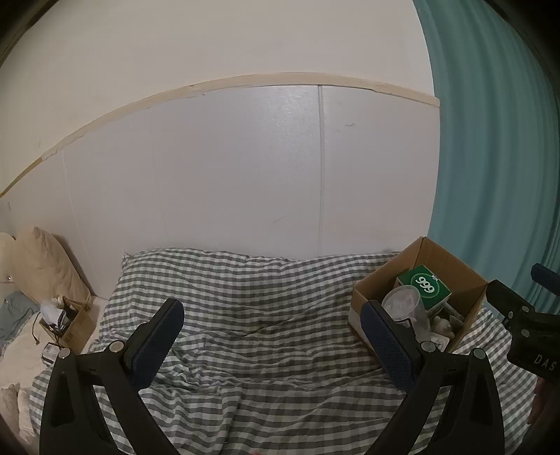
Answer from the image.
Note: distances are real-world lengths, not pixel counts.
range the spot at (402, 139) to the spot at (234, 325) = 55.1 cm
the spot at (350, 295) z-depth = 39.9 cm
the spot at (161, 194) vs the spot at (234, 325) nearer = The spot at (234, 325)
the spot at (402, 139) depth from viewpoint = 39.6 cm
